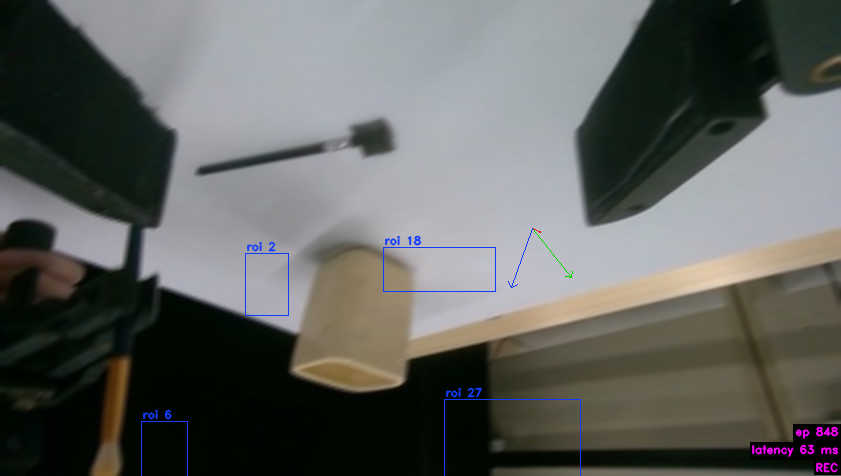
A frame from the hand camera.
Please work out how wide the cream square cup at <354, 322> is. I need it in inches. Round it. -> ~4 in.
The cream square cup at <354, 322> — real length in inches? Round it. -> ~5 in.
